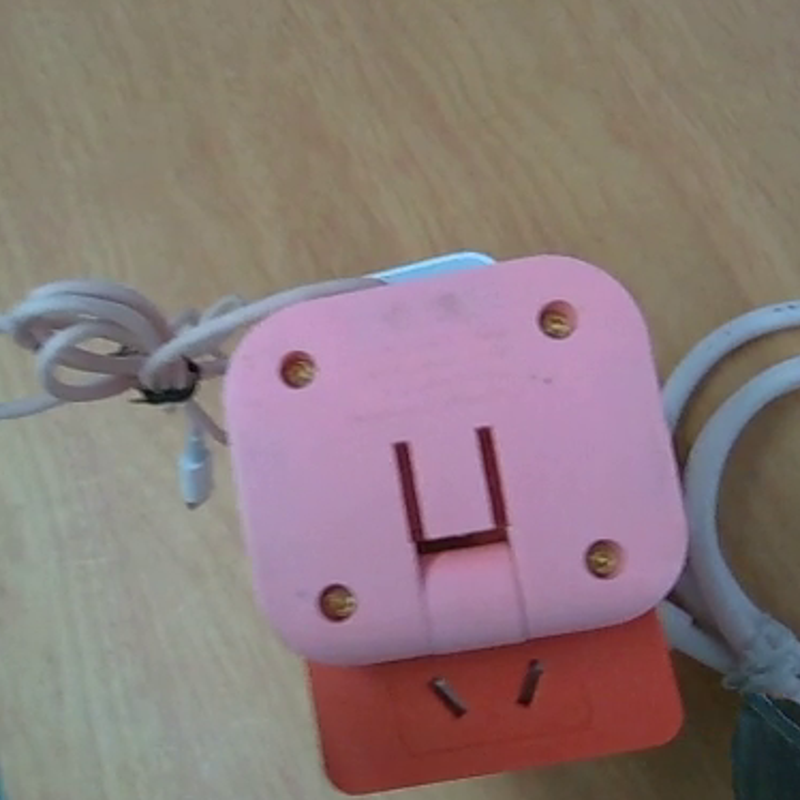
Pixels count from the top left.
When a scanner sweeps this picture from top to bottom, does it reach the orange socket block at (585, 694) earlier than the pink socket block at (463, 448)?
no
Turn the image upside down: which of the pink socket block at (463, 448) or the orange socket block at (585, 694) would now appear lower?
the pink socket block
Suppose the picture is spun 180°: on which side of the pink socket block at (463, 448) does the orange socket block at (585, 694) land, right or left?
left
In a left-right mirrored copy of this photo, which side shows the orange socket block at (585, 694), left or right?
left
